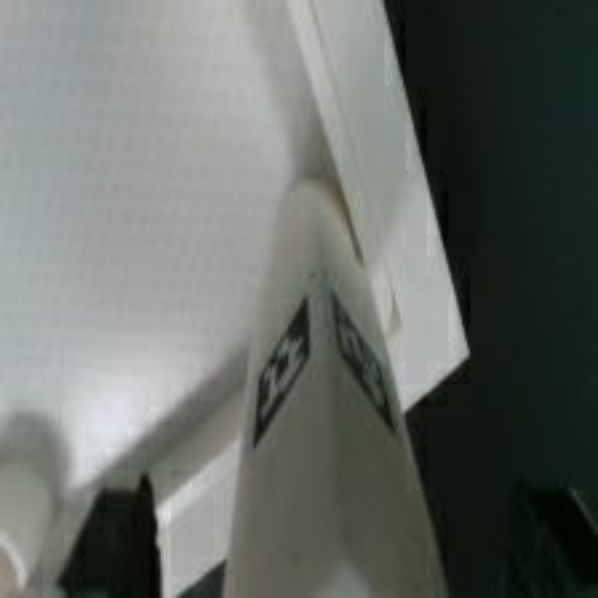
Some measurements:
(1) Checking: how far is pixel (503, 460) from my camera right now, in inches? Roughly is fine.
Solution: 9
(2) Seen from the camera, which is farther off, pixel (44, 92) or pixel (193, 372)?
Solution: pixel (193, 372)
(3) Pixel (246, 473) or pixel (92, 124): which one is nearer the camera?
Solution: pixel (246, 473)
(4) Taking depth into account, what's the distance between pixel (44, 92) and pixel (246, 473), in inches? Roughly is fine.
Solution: 5
